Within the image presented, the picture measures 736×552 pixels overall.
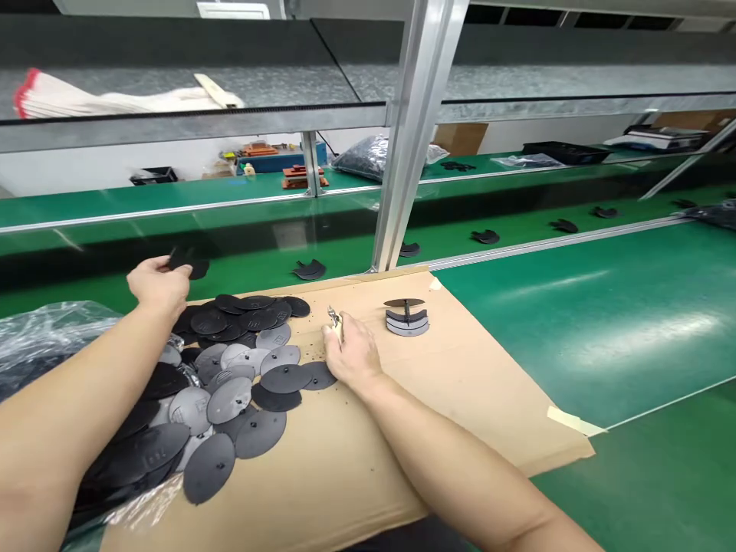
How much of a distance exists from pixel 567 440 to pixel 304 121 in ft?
2.027

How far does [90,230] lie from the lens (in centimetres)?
167.8

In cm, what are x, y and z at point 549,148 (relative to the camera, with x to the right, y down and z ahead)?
(100.7, -94.7, 149.0)

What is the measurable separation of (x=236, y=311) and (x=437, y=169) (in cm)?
130.5

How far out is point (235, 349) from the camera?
14.39 inches

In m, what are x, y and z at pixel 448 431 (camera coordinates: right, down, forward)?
(0.088, 0.230, 0.284)

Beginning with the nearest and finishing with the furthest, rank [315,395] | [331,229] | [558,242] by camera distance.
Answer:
[315,395], [558,242], [331,229]

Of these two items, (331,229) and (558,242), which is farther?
(331,229)

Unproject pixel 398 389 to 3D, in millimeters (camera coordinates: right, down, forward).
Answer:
(37, 192, 316)

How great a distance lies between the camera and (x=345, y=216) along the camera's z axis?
4.621 ft

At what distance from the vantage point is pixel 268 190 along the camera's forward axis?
125.0 centimetres

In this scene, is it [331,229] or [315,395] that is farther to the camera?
[331,229]

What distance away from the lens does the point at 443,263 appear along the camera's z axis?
0.599m

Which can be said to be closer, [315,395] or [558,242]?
[315,395]

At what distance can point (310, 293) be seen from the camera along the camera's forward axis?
0.500m

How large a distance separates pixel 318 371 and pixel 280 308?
164 mm

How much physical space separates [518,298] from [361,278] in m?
0.332

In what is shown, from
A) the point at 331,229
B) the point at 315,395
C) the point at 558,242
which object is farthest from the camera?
the point at 331,229

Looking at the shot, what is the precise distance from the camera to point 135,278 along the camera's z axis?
11.26 inches

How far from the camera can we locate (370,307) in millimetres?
474

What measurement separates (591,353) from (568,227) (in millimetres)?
557

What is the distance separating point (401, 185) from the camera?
36.2cm

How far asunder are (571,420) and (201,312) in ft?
1.966
